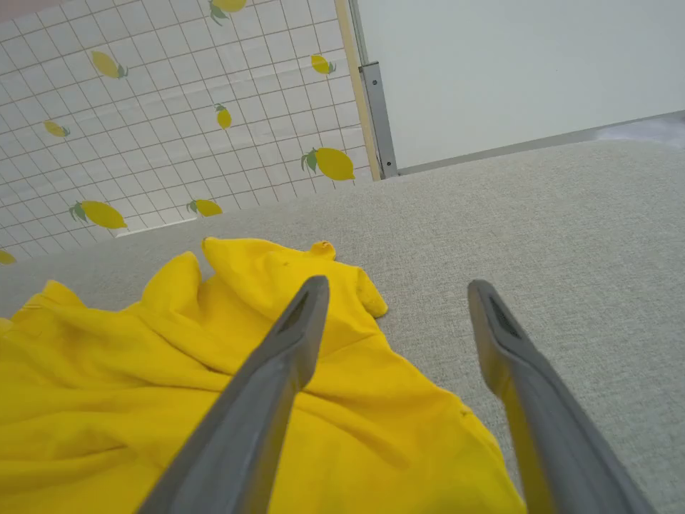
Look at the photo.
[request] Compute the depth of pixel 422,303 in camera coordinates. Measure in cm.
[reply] Approx. 18.9 centimetres
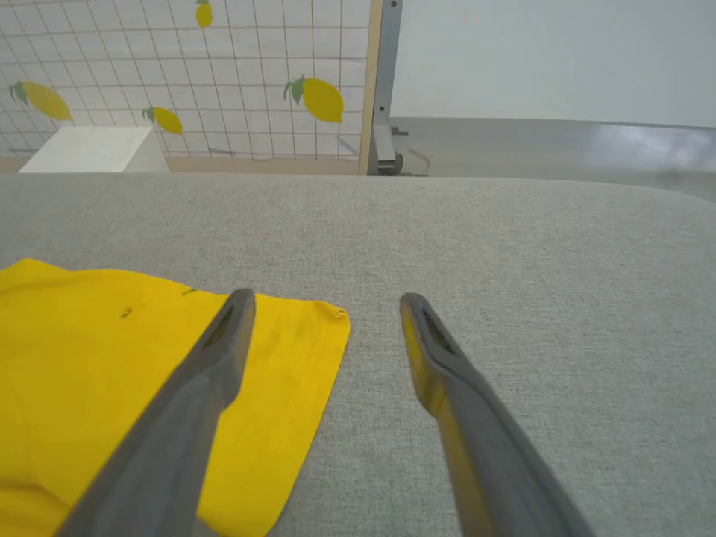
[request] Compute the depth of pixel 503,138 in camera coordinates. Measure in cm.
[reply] Approx. 96.2 centimetres
